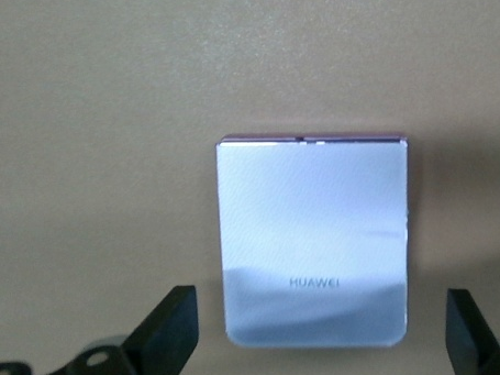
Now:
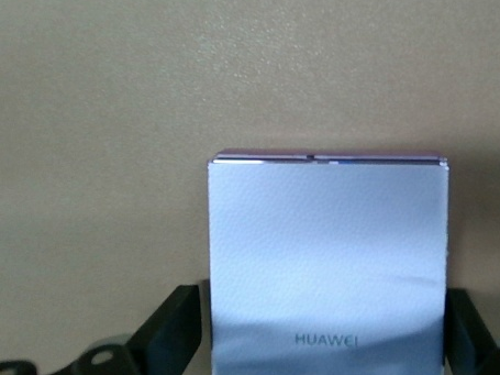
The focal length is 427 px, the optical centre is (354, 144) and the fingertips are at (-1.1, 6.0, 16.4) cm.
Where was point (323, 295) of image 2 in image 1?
[311, 247]
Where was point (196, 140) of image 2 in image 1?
[203, 127]
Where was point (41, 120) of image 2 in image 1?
[73, 113]
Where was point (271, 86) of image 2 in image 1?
[265, 82]
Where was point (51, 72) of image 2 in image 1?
[79, 72]
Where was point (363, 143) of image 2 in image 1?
[340, 127]
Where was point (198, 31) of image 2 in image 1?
[202, 37]
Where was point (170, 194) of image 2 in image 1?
[184, 172]
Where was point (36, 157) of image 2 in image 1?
[69, 145]
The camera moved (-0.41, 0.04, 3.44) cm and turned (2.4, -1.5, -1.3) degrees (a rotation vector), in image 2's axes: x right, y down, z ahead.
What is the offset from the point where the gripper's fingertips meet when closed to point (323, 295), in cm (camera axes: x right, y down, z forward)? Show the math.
In image 1: (311, 247)
Lens distortion: small
Without the rotation = (311, 247) rotated by (-2.4, 1.5, 1.3) degrees = (319, 265)
Parallax in y = 265 - 295 = -30 px
Pixels from centre = 265 - 144 = 121 px
Depth = (focal length · move down - pixels from centre · move ahead) / parallax = (427 · 0.04 - 121 · 3.44) / (-30) = (17.08 - 416.24) / (-30) = -399.16 / (-30) = 13.3 cm
Right of the camera = (x - centre x) · depth / focal length = (323 - 354) · 13.3 / 427 = -1.0 cm
Down from the camera = (y - centre y) · depth / focal length = (295 - 144) · 13.3 / 427 = 4.7 cm
From the fingertips = (right, down, depth) - fingertips = (-1.0, 4.7, 13.3) - (-1.1, 6.0, 16.4) = (0.1, -1.3, -3.1) cm
Between the fingers? maybe
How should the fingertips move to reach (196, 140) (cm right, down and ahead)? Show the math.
In image 1: (203, 127)
Lens distortion: small
Without the rotation = (203, 127) rotated by (-2.4, 1.5, 1.3) degrees = (216, 142)
Parallax in x = 216 - 196 = 20 px
Pixels from centre = 216 - 354 = -138 px
Depth = (focal length · move right - pixels from centre · move ahead) / parallax = (427 · (-0.41) - (-138) · 3.44) / 20 = (-175.07 - (-474.72)) / 20 = 299.65 / 20 = 15.0 cm
Right of the camera = (x - centre x) · depth / focal length = (196 - 354) · 15.0 / 427 = -5.6 cm
Down from the camera = (y - centre y) · depth / focal length = (140 - 144) · 15.0 / 427 = -0.1 cm
From the fingertips = (right, down, depth) - fingertips = (-5.6, -0.1, 15.0) - (-1.1, 6.0, 16.4) = (-4.5, -6.1, -1.4) cm
Between the fingers? no
